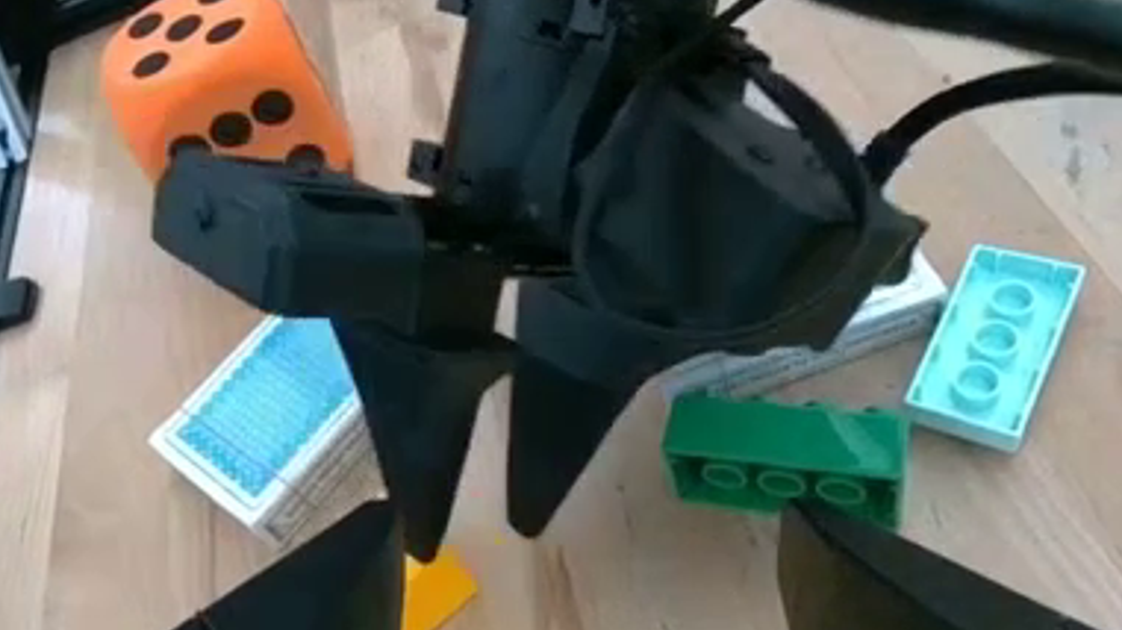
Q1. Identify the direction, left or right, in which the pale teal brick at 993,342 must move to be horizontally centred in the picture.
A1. Left.

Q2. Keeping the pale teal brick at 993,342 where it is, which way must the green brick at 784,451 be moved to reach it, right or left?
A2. Right.

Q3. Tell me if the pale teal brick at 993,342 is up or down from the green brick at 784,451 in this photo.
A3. Up.

